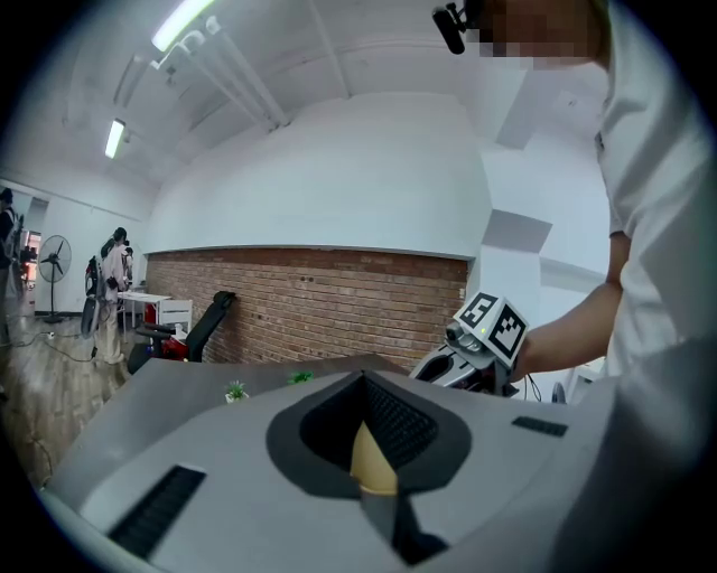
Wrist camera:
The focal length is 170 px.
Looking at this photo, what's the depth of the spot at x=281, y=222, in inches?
46.0 in

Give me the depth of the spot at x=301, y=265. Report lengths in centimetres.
125.3 cm

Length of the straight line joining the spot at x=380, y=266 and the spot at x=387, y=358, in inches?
24.4 in

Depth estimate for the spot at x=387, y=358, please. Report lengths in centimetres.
106.8 cm

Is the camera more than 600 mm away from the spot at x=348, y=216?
yes

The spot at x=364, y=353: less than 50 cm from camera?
no

